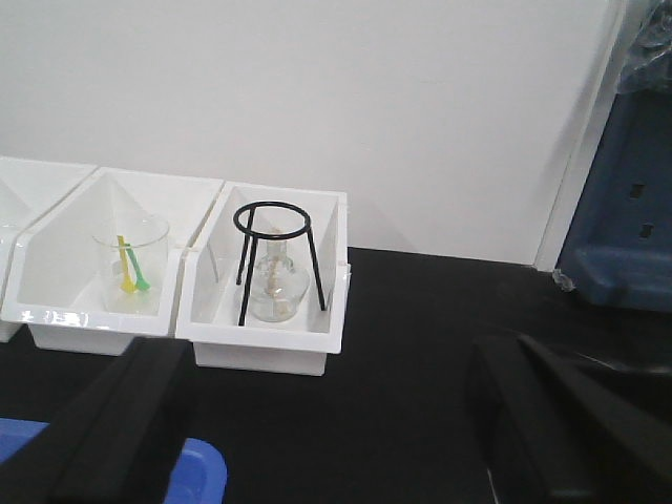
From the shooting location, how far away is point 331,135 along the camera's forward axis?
68.5cm

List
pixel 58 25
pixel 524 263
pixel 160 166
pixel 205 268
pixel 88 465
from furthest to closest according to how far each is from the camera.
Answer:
pixel 524 263, pixel 160 166, pixel 58 25, pixel 205 268, pixel 88 465

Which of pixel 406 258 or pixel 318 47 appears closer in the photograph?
pixel 318 47

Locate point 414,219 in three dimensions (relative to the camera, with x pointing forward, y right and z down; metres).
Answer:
(0.742, 0.114, -0.025)

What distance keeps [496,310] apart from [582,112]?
0.271 m

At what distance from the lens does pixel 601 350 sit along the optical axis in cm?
61.2

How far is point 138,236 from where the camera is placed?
25.53 inches

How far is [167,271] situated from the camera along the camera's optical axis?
493 millimetres

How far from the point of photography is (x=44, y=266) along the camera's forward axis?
52.3 centimetres

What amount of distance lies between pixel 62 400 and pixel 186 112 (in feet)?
1.226

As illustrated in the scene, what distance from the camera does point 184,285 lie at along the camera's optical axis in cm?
48.6

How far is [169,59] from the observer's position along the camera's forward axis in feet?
2.118

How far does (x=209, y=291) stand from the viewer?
54.6 cm

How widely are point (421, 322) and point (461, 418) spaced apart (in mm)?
143

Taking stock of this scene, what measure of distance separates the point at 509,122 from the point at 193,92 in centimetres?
40.5

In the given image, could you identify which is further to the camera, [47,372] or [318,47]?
[318,47]

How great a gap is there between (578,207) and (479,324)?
0.225 metres

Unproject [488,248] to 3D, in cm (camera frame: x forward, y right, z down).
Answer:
(76.0, 22.5, 1.6)

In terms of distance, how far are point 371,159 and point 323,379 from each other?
310mm

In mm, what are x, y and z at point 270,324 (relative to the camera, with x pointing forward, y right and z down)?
(582, -72, 98)

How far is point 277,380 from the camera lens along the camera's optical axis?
1.698 feet

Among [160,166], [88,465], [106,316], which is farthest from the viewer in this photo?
[160,166]
